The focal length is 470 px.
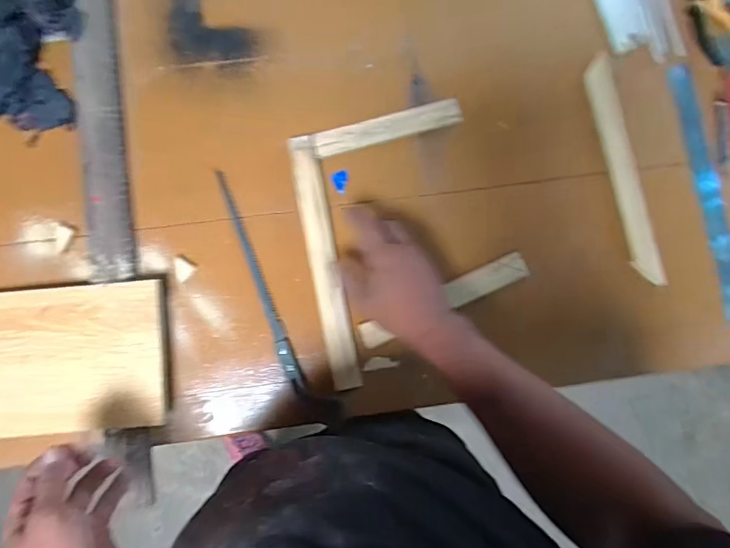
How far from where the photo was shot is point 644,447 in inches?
55.27

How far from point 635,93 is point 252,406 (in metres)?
0.614

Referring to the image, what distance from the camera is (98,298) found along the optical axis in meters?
0.507

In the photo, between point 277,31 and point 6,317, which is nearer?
point 6,317

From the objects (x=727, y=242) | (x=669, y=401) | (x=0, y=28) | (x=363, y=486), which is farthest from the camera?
(x=669, y=401)

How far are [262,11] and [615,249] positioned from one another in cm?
52.2

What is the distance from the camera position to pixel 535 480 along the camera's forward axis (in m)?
0.393

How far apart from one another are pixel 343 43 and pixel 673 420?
140.9 cm

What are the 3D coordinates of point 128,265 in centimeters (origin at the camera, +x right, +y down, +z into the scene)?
(-27.3, -0.9, 52.8)

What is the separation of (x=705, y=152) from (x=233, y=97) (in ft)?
1.902

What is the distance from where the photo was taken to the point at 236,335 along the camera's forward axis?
1.766 ft

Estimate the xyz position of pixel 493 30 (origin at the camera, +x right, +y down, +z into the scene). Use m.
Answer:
(0.155, -0.297, 0.575)

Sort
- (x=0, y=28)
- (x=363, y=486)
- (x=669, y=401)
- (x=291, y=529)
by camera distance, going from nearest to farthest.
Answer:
(x=291, y=529), (x=363, y=486), (x=0, y=28), (x=669, y=401)

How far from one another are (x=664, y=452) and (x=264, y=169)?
4.673ft

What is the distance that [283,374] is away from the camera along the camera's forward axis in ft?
1.744

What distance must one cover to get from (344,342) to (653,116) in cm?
48.0

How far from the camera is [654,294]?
571 mm

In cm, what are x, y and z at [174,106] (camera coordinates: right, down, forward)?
(-23.0, -20.0, 55.2)

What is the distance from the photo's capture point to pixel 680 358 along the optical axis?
1.846ft

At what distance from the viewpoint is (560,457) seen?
1.231 feet

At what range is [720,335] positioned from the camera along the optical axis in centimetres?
56.7

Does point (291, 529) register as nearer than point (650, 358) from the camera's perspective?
Yes
